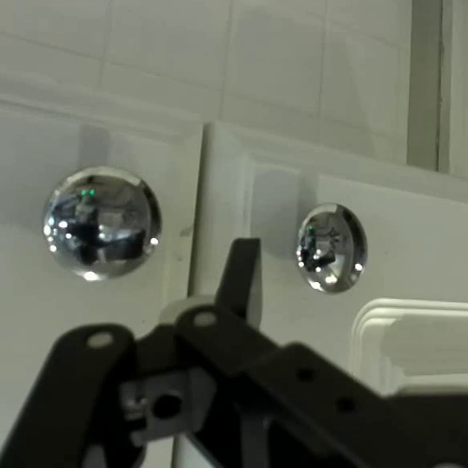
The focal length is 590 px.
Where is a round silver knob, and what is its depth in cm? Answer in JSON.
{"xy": [102, 214], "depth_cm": 15.9}
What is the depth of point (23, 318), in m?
0.158
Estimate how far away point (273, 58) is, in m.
0.592
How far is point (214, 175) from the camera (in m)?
0.202
